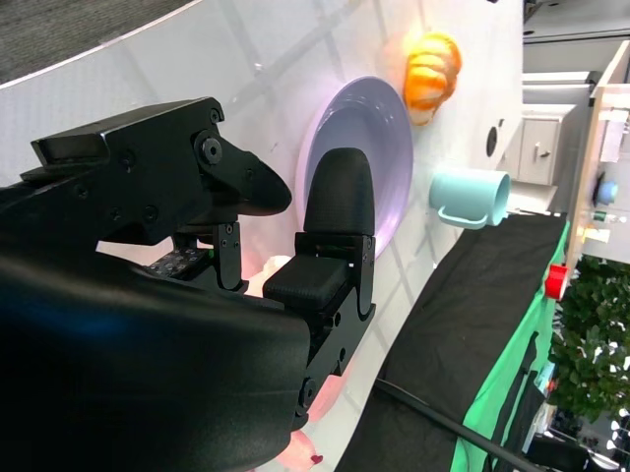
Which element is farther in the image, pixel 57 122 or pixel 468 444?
pixel 468 444

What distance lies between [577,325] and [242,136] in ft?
12.897

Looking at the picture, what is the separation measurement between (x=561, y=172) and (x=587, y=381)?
228.4cm

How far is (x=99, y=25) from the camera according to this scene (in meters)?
0.798

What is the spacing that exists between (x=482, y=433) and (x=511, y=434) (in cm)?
26.5

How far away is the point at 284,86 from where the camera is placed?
32.1cm

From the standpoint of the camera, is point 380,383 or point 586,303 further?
point 586,303

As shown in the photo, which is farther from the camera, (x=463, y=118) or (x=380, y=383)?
(x=380, y=383)

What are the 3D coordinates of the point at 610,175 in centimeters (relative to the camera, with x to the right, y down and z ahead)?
(140.0, -30.3, 183.3)

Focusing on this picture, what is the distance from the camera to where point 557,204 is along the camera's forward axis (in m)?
1.866

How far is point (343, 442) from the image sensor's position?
551 millimetres

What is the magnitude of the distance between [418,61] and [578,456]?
119.86 inches

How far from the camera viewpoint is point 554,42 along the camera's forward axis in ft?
5.575

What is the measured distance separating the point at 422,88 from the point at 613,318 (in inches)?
147.99

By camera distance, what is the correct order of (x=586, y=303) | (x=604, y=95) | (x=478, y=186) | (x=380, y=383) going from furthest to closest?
(x=586, y=303), (x=604, y=95), (x=380, y=383), (x=478, y=186)

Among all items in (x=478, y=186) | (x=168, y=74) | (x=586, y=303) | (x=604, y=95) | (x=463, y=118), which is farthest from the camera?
(x=586, y=303)

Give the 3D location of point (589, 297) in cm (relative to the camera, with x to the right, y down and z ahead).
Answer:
(233.2, 50.5, 330.1)

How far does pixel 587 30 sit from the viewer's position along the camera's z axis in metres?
1.649

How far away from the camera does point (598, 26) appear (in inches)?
64.69

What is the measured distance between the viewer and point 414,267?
63.6 centimetres

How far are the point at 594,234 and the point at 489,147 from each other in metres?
1.715

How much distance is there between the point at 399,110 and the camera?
1.414ft

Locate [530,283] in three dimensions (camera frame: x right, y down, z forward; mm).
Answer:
(529, 112, 962)
